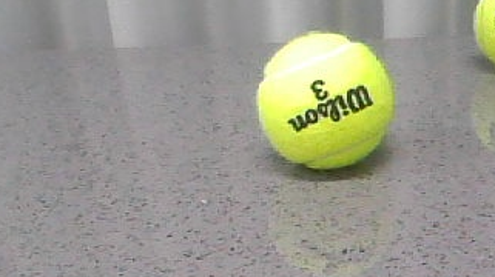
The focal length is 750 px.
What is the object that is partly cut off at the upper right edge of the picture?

A yellow-green tennis ball

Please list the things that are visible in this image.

Two tennis balls, a speckled surface, pale drapery-like background

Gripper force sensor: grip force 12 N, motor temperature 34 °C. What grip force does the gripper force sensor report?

The sensor reports a grip force of 12 N.

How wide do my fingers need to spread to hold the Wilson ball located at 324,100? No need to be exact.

7cm

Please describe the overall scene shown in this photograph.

A bright yellow-green ball with dark printed lettering rests on a glossy, speckled grey surface, which shows a faint reflection of it. Another item of similar colour is only partly in frame. Behind the surface is a pale backdrop with vertical folds.

